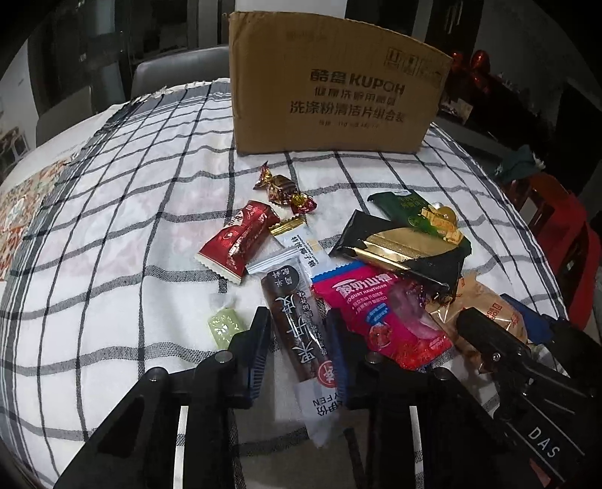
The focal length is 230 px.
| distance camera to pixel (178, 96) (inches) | 15 |
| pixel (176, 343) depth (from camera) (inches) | 4 |
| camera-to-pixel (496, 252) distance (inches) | 7 |
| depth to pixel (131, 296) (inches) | 5 |
